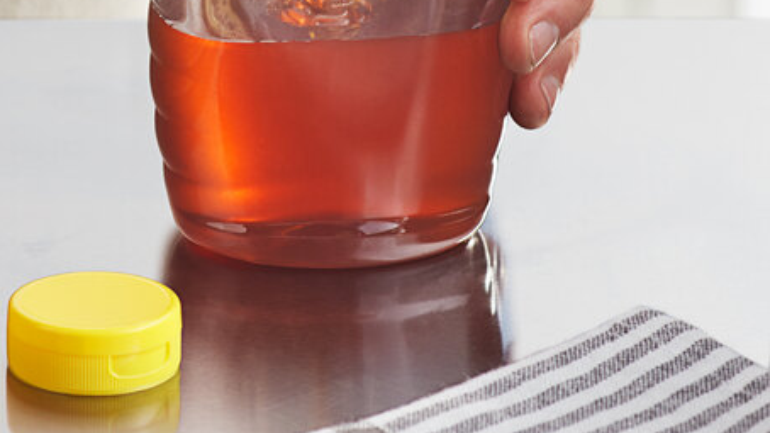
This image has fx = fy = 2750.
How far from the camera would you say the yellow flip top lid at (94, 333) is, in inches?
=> 26
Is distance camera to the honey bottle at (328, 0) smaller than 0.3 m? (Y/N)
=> N
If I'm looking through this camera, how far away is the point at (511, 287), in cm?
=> 71
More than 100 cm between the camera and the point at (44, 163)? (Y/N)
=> N
